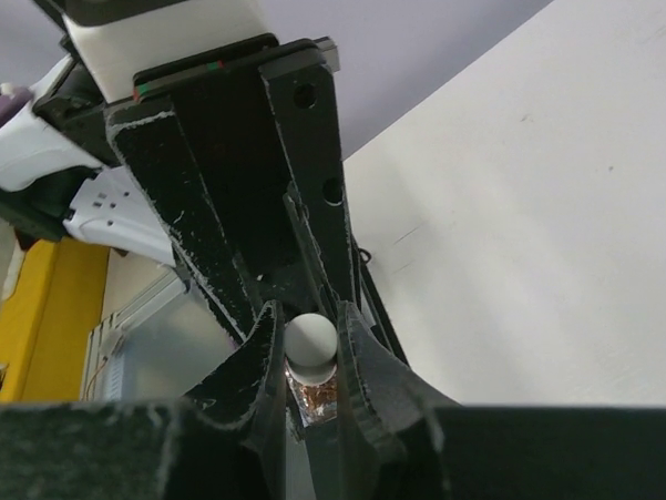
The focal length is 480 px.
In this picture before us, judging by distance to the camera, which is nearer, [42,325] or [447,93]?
[447,93]

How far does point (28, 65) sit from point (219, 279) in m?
0.590

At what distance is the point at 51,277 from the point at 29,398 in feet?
2.278

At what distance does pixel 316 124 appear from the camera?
153 millimetres

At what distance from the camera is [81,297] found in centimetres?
254.3

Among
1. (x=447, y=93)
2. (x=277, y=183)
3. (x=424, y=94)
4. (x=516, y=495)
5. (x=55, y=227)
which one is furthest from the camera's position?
(x=424, y=94)

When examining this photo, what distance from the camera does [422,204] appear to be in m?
0.604

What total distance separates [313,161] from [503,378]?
13.79 inches

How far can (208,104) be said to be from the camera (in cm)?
15.3

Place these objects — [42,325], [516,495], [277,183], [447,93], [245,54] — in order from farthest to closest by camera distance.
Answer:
[42,325]
[447,93]
[277,183]
[245,54]
[516,495]

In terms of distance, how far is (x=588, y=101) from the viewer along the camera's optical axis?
538 mm

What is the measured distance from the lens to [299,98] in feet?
0.494

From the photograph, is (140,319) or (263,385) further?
(140,319)

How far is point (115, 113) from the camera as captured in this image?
140 mm

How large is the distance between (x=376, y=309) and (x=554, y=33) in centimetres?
42.7

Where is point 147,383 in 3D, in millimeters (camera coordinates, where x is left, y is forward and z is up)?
(295, 749, -212)

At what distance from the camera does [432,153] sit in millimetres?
641

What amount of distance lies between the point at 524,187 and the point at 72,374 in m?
2.339

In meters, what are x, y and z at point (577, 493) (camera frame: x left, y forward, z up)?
(-0.016, 0.030, -0.016)

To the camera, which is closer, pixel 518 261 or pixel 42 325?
pixel 518 261

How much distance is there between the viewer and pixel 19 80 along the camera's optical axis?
0.588 metres

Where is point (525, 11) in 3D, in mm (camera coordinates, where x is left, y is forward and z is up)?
(-282, 707, 349)
